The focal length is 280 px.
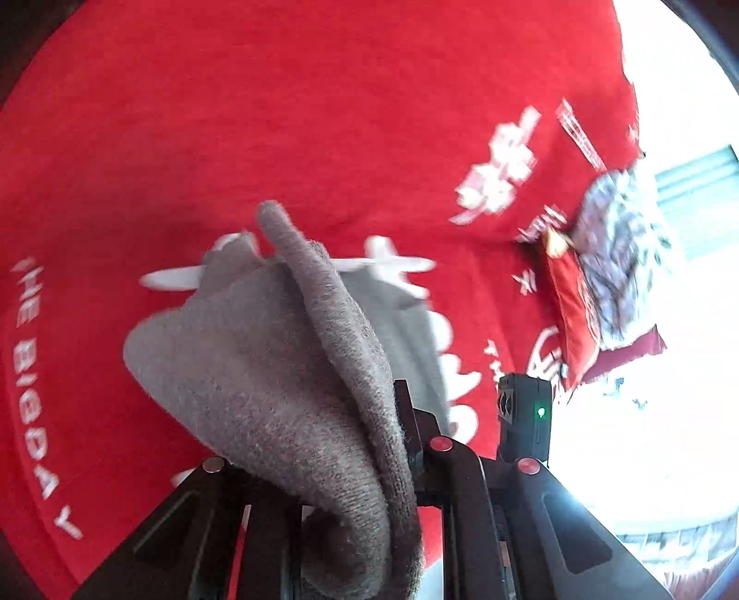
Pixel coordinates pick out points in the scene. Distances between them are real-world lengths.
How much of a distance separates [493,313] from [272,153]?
0.50 m

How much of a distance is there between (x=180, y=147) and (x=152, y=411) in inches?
8.41

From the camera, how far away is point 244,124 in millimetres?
142

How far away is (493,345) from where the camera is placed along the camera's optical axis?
1.553 ft

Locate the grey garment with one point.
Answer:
(258,369)

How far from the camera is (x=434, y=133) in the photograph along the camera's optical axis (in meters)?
0.23

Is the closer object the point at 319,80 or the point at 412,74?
the point at 319,80

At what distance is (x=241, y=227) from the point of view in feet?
0.78

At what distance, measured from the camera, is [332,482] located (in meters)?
0.06

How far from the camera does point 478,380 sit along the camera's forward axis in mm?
412

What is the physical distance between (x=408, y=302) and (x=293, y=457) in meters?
0.32

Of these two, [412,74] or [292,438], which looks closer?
[292,438]

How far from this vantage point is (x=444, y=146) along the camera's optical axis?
0.25 m

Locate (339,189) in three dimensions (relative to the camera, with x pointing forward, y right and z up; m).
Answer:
(0.241, -0.029, 0.115)

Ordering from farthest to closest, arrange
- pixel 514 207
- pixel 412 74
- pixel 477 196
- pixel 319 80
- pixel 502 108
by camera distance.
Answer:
pixel 514 207 > pixel 477 196 > pixel 502 108 > pixel 412 74 > pixel 319 80

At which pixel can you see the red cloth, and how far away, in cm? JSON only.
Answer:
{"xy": [277, 116], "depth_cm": 14.9}

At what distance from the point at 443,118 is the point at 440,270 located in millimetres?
264

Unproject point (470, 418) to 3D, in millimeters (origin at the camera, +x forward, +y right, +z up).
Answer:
(375, 144, -151)

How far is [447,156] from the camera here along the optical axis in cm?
26.3
